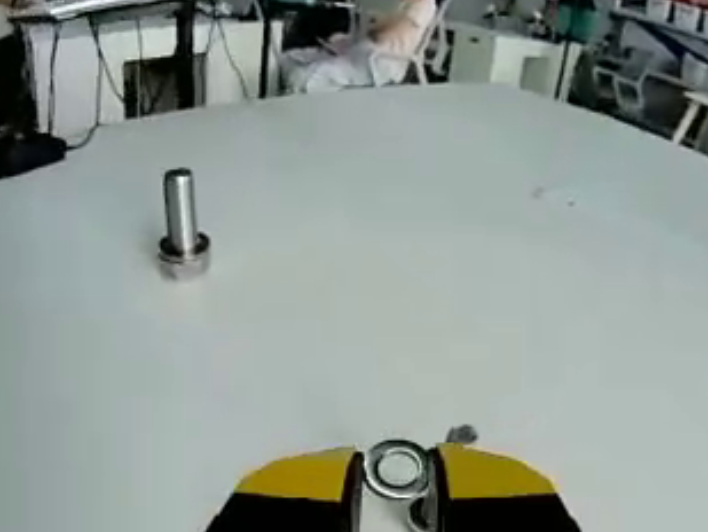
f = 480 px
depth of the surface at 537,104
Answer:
From the lens, the surface at 537,104 is about 89.2 centimetres away.
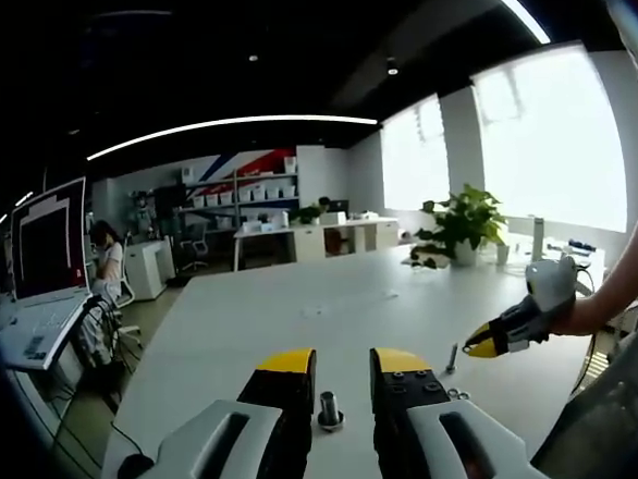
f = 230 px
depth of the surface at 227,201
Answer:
From the lens, the surface at 227,201 is about 476.7 centimetres away.
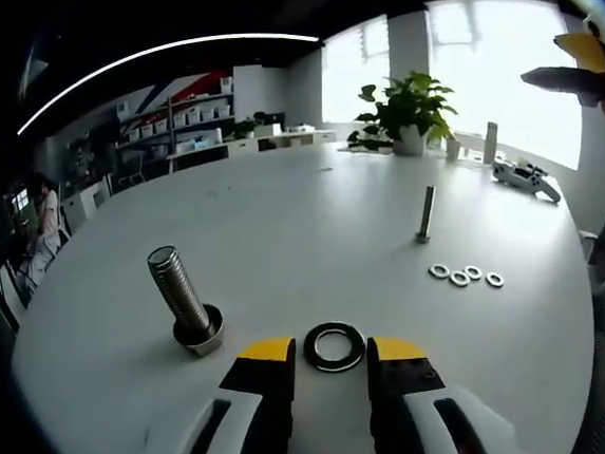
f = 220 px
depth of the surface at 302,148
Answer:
From the lens, the surface at 302,148 is about 99.2 centimetres away.
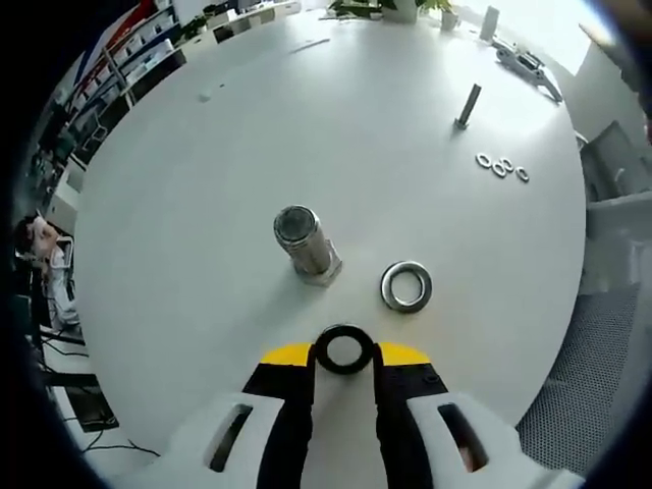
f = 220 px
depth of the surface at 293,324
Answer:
From the lens, the surface at 293,324 is about 13.2 centimetres away.
